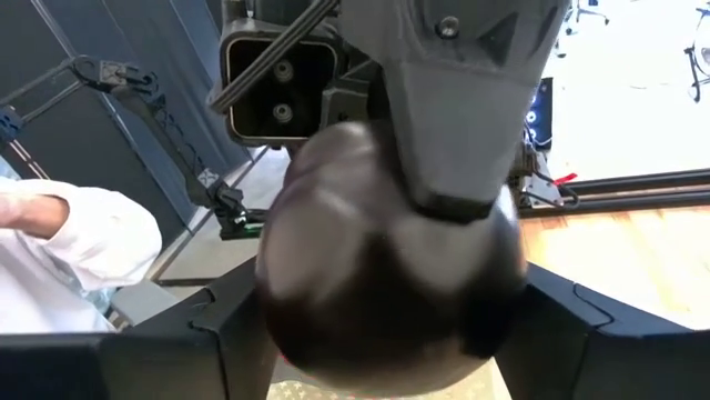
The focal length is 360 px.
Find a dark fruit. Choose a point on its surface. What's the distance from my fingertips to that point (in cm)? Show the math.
Where the fingertips would meet: at (387, 259), depth ≈ 10.9 cm
Dark fruit: at (391, 285), depth ≈ 6.3 cm
Forward = object depth − fingertip depth = 6.3 − 10.9 = -4.6 cm
Right of the fingertips ≈ -0.4 cm
Down from the fingertips ≈ -0.3 cm
Straight-line distance = √(forward² + right² + down²) = √((-4.6)² + (-0.4)² + (-0.3)²) = 4.6 cm
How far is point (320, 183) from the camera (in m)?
0.069
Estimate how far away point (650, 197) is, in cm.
58.3
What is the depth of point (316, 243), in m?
0.066
